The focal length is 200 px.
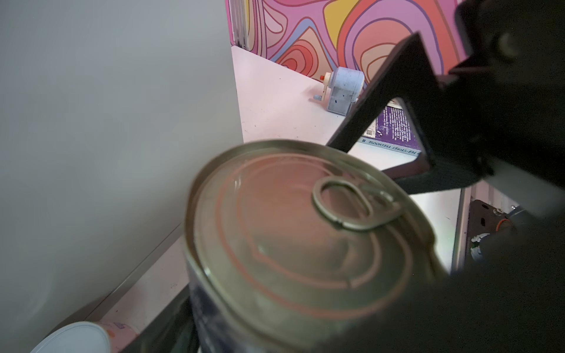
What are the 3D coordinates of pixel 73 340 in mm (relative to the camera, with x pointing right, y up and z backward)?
(-192, -142, -179)

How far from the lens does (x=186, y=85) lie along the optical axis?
192mm

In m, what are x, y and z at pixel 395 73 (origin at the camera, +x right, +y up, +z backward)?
(0.046, 0.038, -0.081)

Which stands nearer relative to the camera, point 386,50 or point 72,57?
point 72,57

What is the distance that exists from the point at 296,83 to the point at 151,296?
0.522 m

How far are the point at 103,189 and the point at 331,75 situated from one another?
43.3cm

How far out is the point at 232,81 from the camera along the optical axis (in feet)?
0.792

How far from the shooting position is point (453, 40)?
401mm

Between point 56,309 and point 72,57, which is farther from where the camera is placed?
point 56,309

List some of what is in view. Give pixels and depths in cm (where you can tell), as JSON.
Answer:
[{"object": "large light-grey metal box", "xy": [106, 122], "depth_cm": 15.0}, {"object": "tall dark navy pull-tab tin", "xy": [305, 233]}, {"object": "white table", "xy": [275, 100], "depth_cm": 49.8}]

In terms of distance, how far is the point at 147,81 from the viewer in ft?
0.529

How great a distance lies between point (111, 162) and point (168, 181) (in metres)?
0.067

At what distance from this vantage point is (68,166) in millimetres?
143

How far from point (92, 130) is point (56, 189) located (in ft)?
0.155

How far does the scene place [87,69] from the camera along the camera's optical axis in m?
0.128

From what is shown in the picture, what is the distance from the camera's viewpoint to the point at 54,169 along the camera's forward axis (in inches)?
5.40

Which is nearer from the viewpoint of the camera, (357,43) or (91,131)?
(91,131)

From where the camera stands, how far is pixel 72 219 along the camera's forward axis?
162mm
